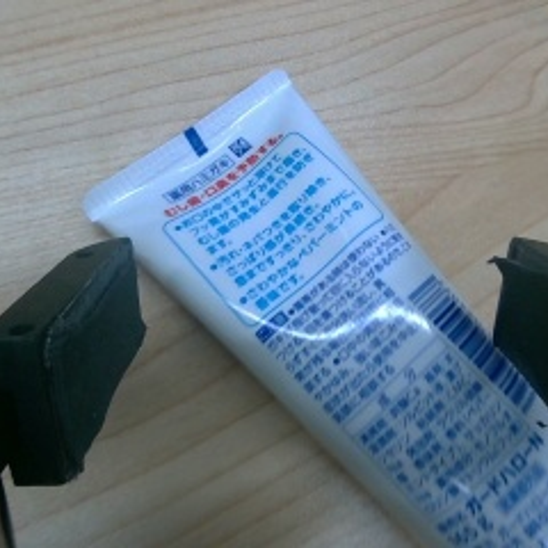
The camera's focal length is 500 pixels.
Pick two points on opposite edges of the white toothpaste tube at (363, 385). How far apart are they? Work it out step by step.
Actual size ≈ 4.4 cm
Edges: (310, 430), (462, 302)
Apparent size = √((462 − 310)² + (430 − 302)²) = 199 px
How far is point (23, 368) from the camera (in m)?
0.066
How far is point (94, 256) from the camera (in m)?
0.091
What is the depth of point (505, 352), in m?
0.099
